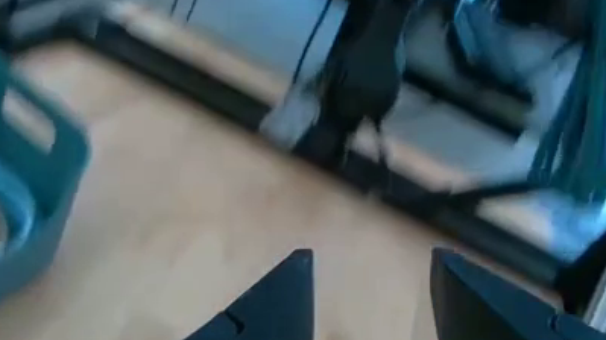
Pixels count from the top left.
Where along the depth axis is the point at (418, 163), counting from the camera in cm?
72.9 cm
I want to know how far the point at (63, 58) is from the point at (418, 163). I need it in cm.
49.9 cm
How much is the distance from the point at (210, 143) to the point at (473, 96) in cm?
48.8 cm
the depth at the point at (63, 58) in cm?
62.6 cm
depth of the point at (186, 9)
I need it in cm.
275.9 cm
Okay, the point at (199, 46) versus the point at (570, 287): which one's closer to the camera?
the point at (570, 287)
